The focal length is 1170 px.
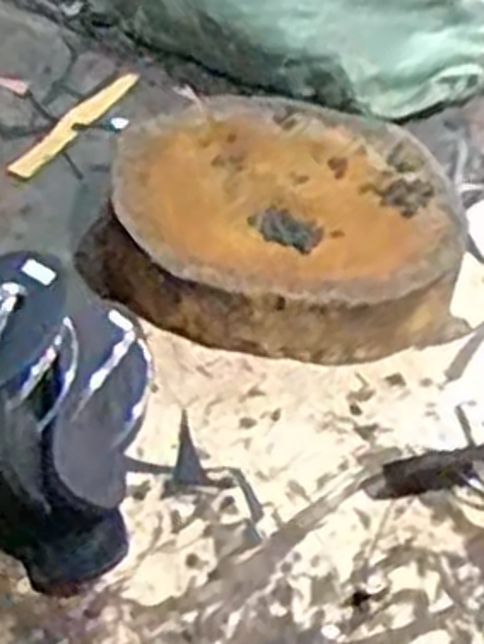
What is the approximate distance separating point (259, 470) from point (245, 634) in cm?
17.4

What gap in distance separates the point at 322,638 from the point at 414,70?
2.741 feet

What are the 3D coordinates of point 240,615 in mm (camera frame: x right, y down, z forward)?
(-1, 235, 923)

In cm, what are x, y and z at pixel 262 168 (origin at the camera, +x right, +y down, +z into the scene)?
(2.0, -15.8, 124.7)

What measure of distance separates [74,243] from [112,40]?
0.417m

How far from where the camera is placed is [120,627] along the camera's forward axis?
0.902 m

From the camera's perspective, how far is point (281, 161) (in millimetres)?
1256

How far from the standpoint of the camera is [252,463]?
41.14 inches

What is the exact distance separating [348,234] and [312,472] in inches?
10.43

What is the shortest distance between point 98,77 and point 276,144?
32.4 cm

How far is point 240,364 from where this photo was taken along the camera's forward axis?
112.5cm

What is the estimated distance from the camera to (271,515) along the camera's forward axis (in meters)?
1.003

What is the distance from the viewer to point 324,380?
1128 mm

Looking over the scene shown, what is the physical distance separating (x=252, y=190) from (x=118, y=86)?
0.958 feet

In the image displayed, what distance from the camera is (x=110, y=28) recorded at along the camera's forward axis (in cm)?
157.8

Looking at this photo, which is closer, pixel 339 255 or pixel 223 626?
pixel 223 626

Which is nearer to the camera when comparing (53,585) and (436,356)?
(53,585)

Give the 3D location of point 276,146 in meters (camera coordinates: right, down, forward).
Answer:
(0.034, -0.183, 1.268)

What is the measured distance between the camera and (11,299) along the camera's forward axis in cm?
85.9

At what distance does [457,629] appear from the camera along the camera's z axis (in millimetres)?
943
